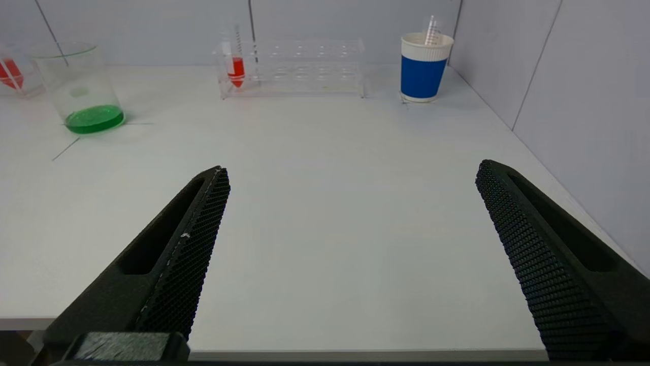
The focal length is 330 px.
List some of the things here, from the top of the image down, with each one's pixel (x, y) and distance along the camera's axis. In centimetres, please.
- plastic test tube: [432, 34]; 51.6 cm
- plastic test tube: [234, 62]; 52.0 cm
- blue paper cup: [423, 66]; 48.9 cm
- clear test tube rack: [283, 67]; 56.2 cm
- clear plastic cup: [74, 75]; 41.1 cm

